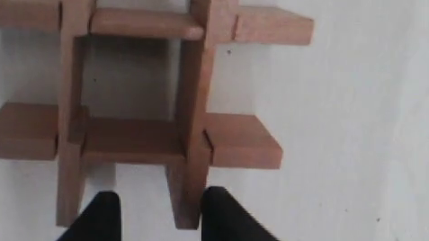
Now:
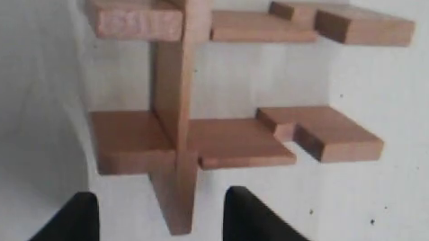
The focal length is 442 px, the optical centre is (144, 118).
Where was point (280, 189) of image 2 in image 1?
hidden
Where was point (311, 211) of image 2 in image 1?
hidden
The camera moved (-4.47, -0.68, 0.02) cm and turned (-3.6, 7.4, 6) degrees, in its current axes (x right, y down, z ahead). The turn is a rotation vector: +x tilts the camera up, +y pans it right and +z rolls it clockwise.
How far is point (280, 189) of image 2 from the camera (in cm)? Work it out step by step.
Match in image 1: hidden, so can't triangulate
Depth by eye: about 14.8 cm
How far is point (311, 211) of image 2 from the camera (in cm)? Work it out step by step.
Match in image 1: hidden, so can't triangulate
Depth by eye: about 15.5 cm
